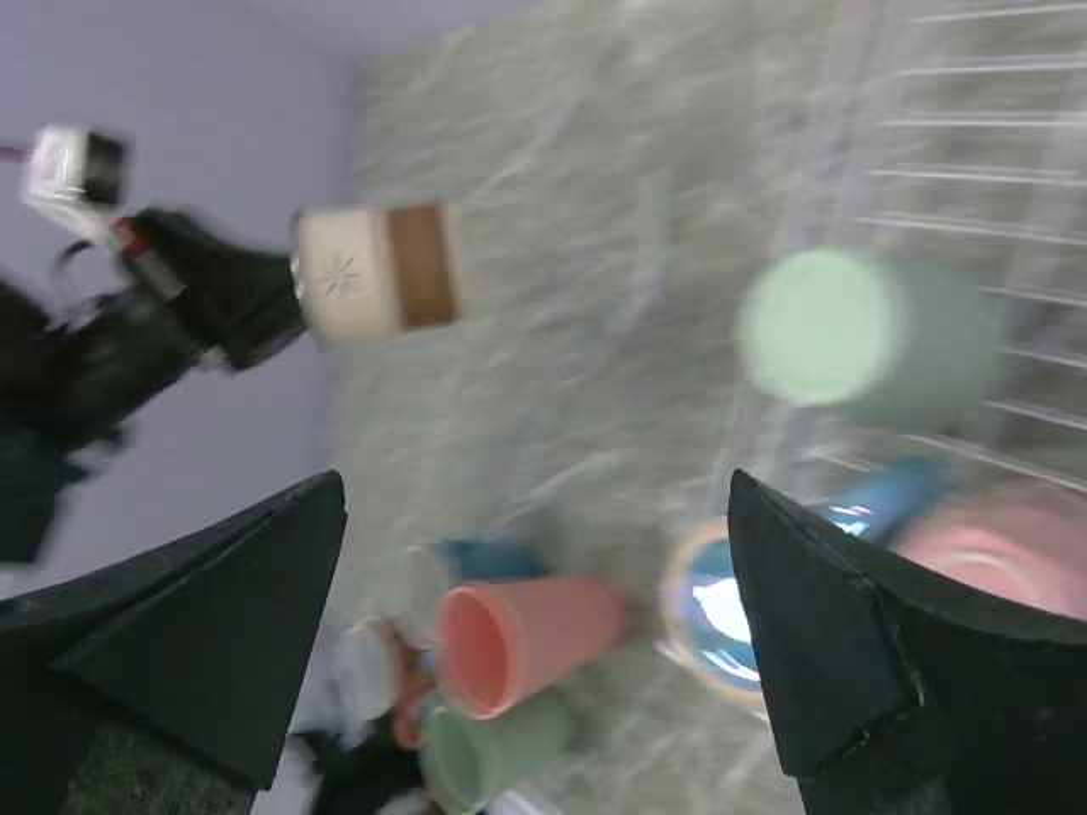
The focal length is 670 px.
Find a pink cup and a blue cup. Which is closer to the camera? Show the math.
Pink cup: at (512, 637), depth ≈ 43.3 cm
Blue cup: at (435, 567), depth ≈ 54.9 cm
Comparison: 43.3 < 54.9
Answer: pink cup
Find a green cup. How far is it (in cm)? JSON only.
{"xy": [473, 759], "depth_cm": 53.2}
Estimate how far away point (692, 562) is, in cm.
30.0
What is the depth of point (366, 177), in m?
0.80
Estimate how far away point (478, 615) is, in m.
0.49
